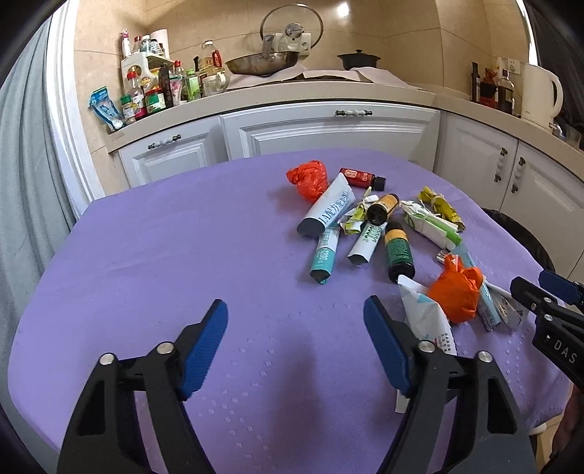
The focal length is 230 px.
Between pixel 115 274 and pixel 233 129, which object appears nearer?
pixel 115 274

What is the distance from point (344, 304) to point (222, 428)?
4.98 inches

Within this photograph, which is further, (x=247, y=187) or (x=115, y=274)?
(x=247, y=187)

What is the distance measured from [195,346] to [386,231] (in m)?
0.196

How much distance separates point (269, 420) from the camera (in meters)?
0.102

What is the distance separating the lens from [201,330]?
0.276ft

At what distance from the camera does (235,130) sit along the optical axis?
569mm

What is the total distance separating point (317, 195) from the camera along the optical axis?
0.259 m

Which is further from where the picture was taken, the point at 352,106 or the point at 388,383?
the point at 352,106

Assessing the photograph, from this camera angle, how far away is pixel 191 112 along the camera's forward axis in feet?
1.750

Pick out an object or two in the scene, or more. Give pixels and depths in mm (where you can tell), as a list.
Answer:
- grey curtain (22, 182)
- purple tablecloth (153, 255): 232 mm
- orange plastic bag (456, 292): 121 mm
- red bag (308, 179): 261 mm

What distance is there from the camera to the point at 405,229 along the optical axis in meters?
0.230

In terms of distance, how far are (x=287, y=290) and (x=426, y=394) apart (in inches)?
5.60

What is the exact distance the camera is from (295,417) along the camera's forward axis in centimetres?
10.3

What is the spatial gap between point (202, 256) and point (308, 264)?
0.372 ft

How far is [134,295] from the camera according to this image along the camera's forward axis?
0.184 m

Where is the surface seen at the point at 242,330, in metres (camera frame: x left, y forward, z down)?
(0.039, 0.154, 0.063)

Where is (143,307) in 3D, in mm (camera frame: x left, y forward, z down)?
(145, 172, 60)
